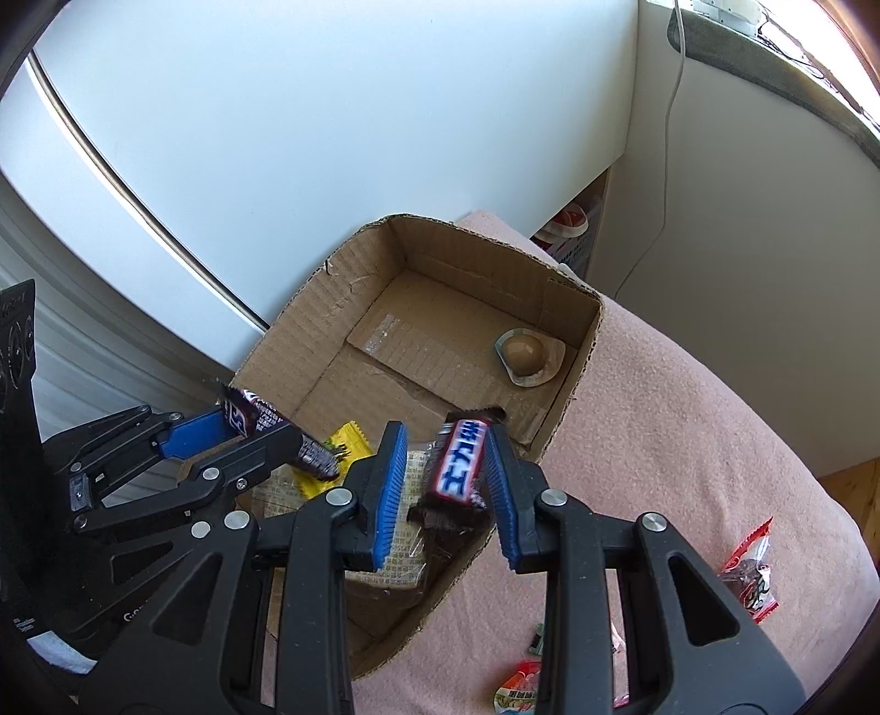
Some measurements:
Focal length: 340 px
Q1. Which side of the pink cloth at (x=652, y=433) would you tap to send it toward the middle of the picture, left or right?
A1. Right.

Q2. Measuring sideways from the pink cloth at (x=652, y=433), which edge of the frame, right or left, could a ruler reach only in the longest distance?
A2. Left.

